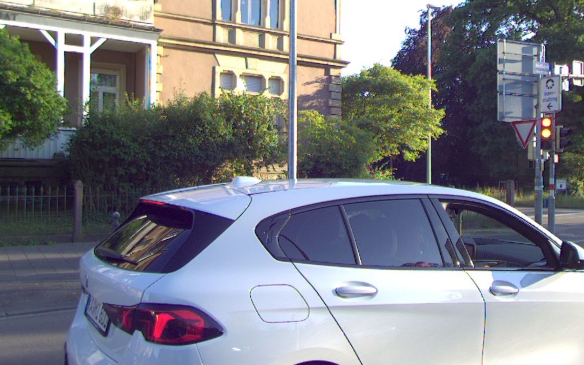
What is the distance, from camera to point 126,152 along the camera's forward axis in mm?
14076

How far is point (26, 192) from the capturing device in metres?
16.1

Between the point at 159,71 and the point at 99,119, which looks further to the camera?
the point at 159,71

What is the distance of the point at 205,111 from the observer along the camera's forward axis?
49.7 ft

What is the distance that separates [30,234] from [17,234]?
0.25 meters

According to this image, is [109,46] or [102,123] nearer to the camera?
[102,123]

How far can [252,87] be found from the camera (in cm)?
2018

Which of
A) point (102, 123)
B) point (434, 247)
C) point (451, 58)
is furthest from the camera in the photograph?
point (451, 58)

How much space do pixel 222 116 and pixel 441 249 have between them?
12055 millimetres

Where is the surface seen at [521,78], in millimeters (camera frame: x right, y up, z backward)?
(8572, 3742, -20862)

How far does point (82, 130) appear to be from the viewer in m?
13.7

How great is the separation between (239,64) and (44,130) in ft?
25.5

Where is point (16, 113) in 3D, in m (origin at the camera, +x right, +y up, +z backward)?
(-5.77, 1.39, -12.08)

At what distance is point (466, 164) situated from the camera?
63.0 metres

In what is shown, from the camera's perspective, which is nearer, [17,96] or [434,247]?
[434,247]

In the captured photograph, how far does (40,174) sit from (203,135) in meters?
4.89

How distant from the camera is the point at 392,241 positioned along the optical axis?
131 inches

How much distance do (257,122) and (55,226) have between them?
19.2 ft

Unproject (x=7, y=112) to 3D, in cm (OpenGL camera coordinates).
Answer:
(-591, 140, -1199)

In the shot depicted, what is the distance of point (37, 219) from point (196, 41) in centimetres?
788

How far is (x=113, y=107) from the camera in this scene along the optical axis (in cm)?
1590

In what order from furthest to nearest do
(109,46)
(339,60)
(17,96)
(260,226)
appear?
(339,60) → (109,46) → (17,96) → (260,226)

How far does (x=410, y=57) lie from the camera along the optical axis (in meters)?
64.6
